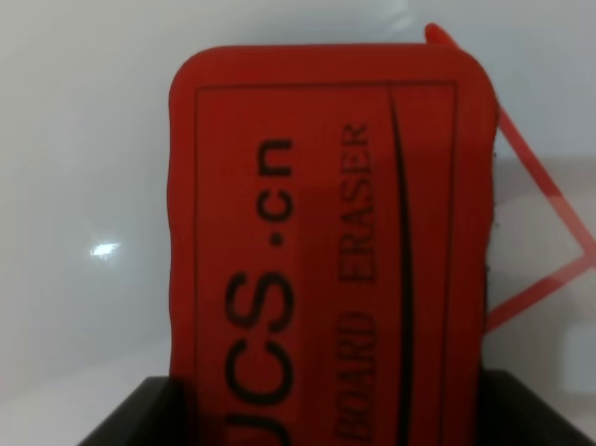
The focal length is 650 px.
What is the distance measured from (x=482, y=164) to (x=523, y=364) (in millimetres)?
46

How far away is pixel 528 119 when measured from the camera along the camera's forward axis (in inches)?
4.66

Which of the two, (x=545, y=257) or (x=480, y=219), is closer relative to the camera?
(x=480, y=219)

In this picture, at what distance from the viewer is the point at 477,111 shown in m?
0.098

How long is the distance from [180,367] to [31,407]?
5.3 cm

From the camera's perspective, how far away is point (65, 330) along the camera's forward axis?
13.6 cm

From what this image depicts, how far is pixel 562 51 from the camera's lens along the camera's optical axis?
116 millimetres

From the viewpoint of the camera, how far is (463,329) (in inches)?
3.91

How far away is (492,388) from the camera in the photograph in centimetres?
9.9

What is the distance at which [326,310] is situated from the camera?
0.332 feet

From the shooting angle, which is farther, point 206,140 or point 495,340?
point 495,340

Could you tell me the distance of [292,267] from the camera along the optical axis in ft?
0.333

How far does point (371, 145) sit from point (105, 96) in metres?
0.059

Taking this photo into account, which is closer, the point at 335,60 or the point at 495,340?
the point at 335,60

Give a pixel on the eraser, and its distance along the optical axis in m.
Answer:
[325,255], 0.101 m

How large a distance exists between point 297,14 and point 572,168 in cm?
5.7

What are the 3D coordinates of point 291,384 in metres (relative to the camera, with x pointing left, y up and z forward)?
(0.001, -0.025, 0.102)

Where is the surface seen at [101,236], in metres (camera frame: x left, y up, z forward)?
(0.039, -0.003, 0.132)
